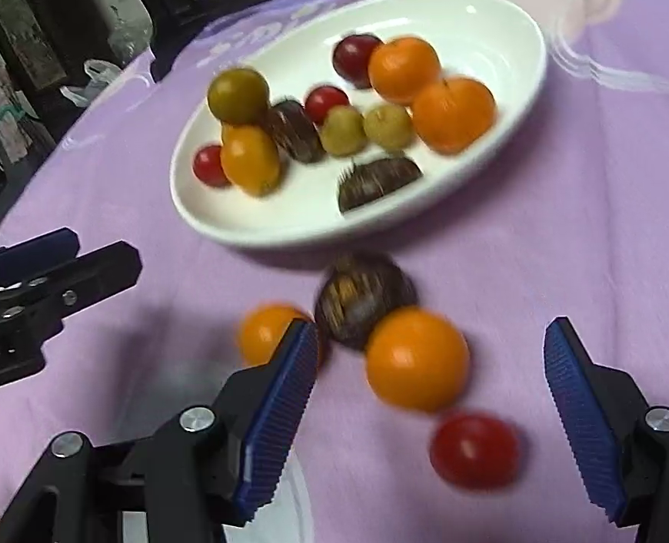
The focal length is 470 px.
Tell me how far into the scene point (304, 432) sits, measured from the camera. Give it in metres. 0.195 metres
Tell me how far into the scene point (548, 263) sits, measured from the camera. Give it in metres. 0.186 metres
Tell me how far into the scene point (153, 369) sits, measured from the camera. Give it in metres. 0.255 metres
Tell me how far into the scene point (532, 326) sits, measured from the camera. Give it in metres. 0.175 metres
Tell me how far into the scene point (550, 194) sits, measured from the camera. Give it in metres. 0.203 metres
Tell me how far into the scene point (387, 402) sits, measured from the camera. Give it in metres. 0.172 metres
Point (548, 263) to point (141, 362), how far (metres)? 0.227 metres
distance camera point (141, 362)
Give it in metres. 0.263 metres
